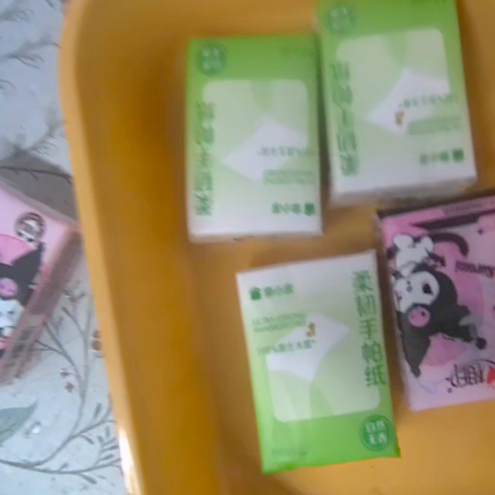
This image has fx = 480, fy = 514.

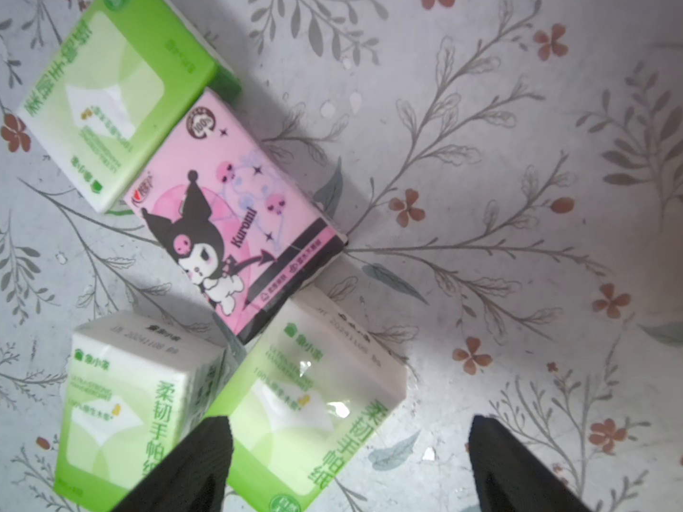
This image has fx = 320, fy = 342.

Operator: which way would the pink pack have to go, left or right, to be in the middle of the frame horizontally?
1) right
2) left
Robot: 1
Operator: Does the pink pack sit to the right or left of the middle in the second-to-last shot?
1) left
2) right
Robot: 2
